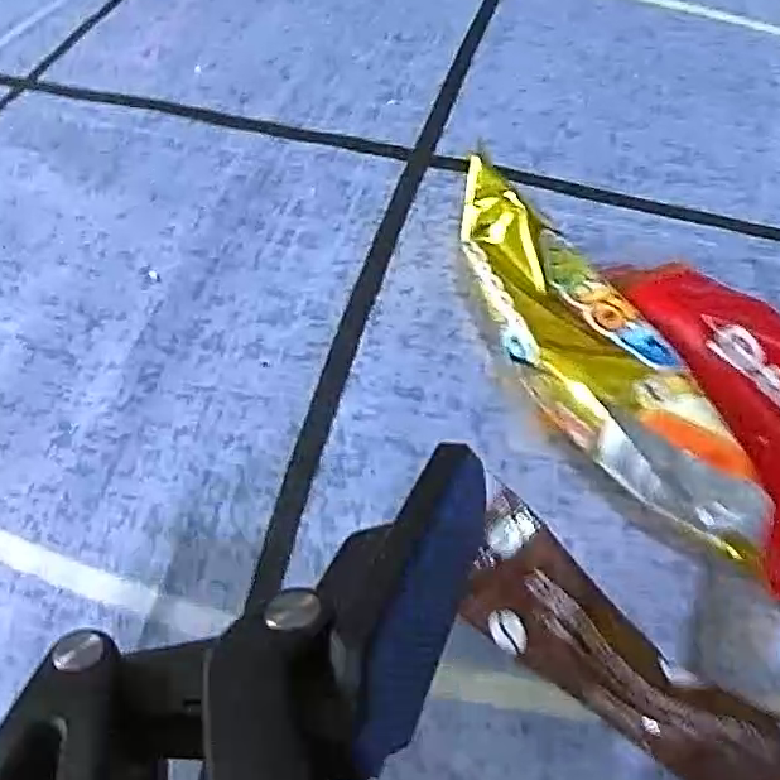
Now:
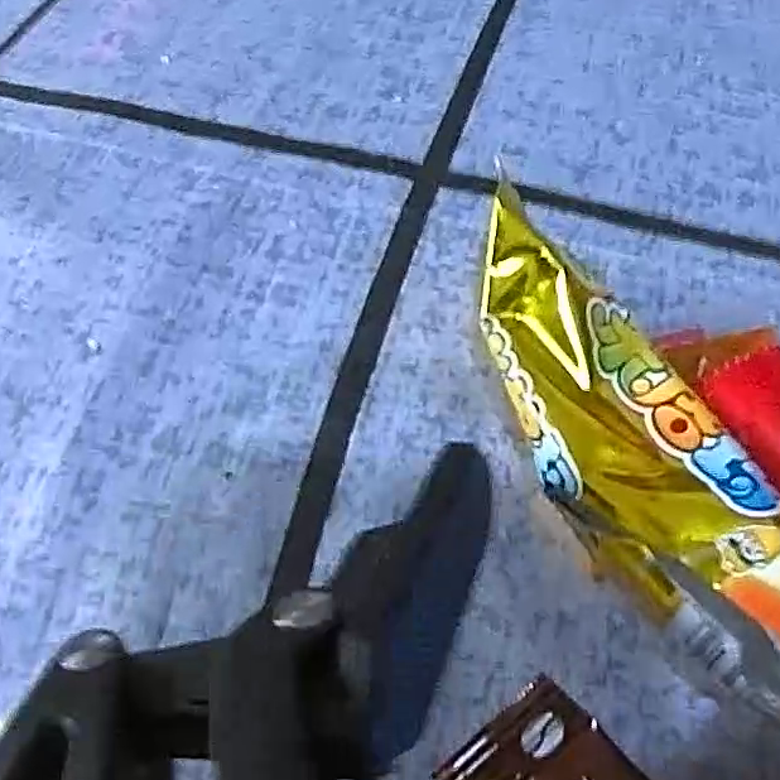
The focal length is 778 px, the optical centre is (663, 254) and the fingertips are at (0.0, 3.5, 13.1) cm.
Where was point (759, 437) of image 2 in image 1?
[672, 327]
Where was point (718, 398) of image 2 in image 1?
[642, 301]
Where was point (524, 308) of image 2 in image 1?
[495, 234]
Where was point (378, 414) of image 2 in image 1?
[382, 322]
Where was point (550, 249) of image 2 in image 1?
[516, 194]
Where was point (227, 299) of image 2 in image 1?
[261, 244]
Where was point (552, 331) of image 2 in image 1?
[515, 251]
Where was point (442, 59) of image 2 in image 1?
[428, 72]
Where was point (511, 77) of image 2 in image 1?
[484, 86]
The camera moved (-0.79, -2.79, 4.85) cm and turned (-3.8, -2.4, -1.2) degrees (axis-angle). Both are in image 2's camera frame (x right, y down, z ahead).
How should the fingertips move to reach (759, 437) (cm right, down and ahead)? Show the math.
Same point in image 1: (672, 327)
Lens distortion: small
Corrected for the turn = (672, 327) rotated by (3.8, 2.4, 1.2) degrees = (704, 276)
Shift in y = 276 - 437 = -161 px
Pixels from centre = 276 - 254 = 22 px
Depth = (focal length × move down - pixels from centre × move ahead) / shift = (778 × (-2.79) - 22 × 4.85) / (-161) = (-2170.62 - 106.7) / (-161) = -2277.32 / (-161) = 14.1 cm
Right of the camera = (x - centre x) × depth / focal length = (759 - 663) × 14.1 / 778 = 1.7 cm
Down from the camera = (y - centre y) × depth / focal length = (437 - 254) × 14.1 / 778 = 3.3 cm
From the fingertips = (right, down, depth) - fingertips = (1.7, 3.3, 14.1) - (0.0, 3.5, 13.1) = (1.7, -0.2, 1.0) cm
Would the fingertips close on that exact spot? maybe
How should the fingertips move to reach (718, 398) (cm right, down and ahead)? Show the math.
Same point in image 1: (642, 301)
Lens distortion: small
Corrected for the turn = (642, 301) rotated by (3.8, 2.4, 1.2) degrees = (674, 249)
Shift in y = 249 - 398 = -149 px
Pixels from centre = 249 - 254 = -5 px
Depth = (focal length × move down - pixels from centre × move ahead) / shift = (778 × (-2.79) - (-5) × 4.85) / (-149) = (-2170.62 - (-24.25)) / (-149) = -2146.37 / (-149) = 14.4 cm
Right of the camera = (x - centre x) × depth / focal length = (718 - 663) × 14.4 / 778 = 1.0 cm
Down from the camera = (y - centre y) × depth / focal length = (398 - 254) × 14.4 / 778 = 2.7 cm
From the fingertips = (right, down, depth) - fingertips = (1.0, 2.7, 14.4) - (0.0, 3.5, 13.1) = (1.0, -0.8, 1.3) cm
Would the fingertips close on that exact spot? maybe
